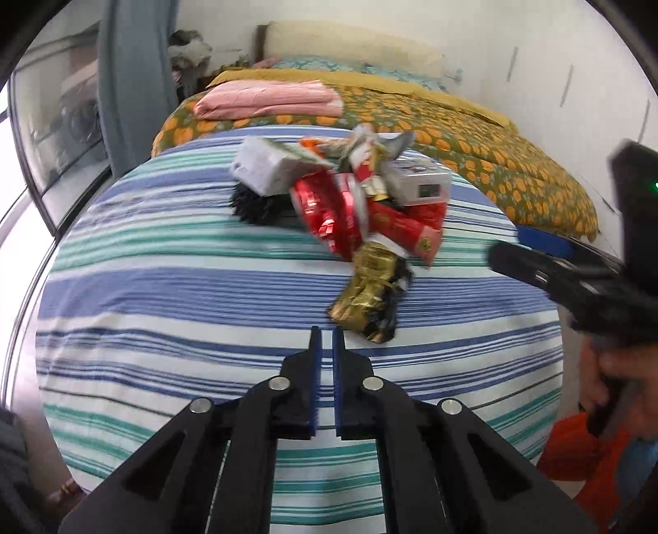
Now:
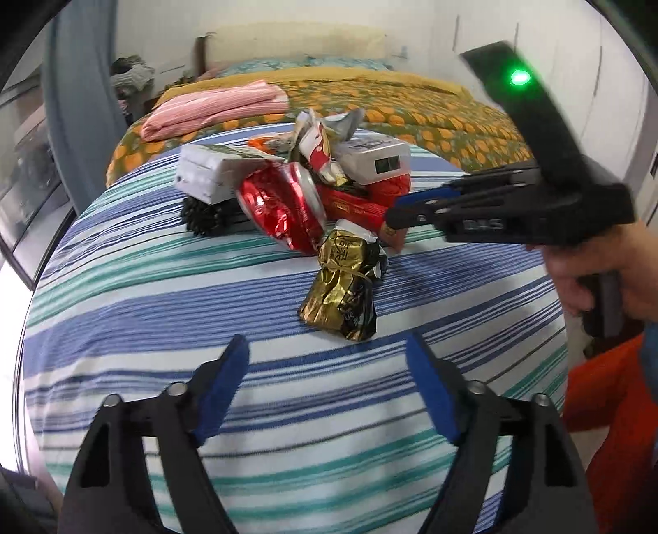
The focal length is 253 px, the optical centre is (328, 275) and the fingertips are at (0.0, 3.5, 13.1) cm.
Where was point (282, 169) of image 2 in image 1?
[336, 178]
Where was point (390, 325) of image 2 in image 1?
[406, 337]
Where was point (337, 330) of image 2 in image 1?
[360, 330]
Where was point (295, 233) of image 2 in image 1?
[338, 238]
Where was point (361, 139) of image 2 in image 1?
[408, 161]
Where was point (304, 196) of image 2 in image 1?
[353, 206]
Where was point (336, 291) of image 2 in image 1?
[364, 295]
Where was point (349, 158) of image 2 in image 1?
[394, 178]
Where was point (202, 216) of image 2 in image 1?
[252, 205]
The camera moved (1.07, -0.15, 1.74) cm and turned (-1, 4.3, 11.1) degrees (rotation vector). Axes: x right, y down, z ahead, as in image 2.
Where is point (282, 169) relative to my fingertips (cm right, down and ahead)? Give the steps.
In image 1: (336, 178)
Lens distortion: too large to triangulate
Depth by eye ≈ 18.2 cm
Right of the camera ≈ -3.6 cm
Down from the camera ≈ -8.2 cm
From the fingertips = (right, down, depth) - fingertips = (-3.6, -8.2, 18.2) - (0.0, 3.5, 13.1) = (-3.6, -11.7, 5.1) cm
Between the fingers? no
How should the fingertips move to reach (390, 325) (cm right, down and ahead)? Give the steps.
In image 1: (406, 337)
Lens distortion: small
Without the rotation = (406, 337) rotated by (1, -4.3, -11.1) degrees = (395, 317)
Disparity in y = 317 - 325 = -8 px, too small to triangulate
Depth by eye ≈ 16.5 cm
Right of the camera ≈ 4.2 cm
Down from the camera ≈ 3.4 cm
From the fingertips = (right, down, depth) - fingertips = (4.2, 3.4, 16.5) - (0.0, 3.5, 13.1) = (4.2, -0.1, 3.4) cm
Between the fingers? no
